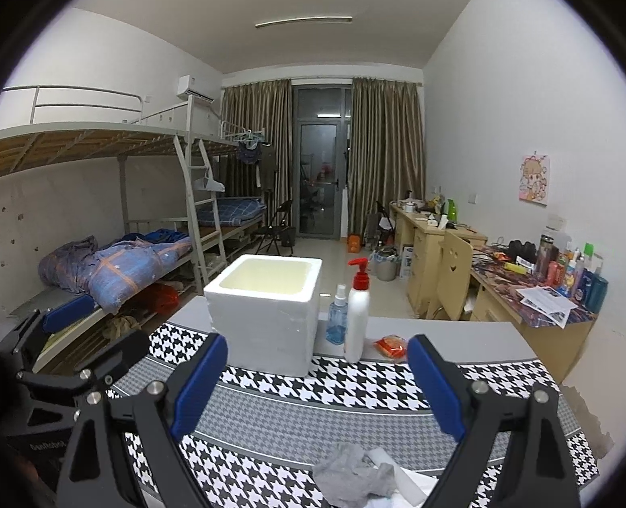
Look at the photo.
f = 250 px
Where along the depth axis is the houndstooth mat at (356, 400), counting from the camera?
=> approx. 0.338 meters
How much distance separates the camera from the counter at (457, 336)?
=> approx. 0.483 meters
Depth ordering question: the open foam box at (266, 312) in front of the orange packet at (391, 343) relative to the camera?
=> yes
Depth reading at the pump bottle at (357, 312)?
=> approx. 0.394 meters
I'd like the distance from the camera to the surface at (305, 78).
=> approx. 3.263 meters
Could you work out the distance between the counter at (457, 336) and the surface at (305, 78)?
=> approx. 4.161 meters
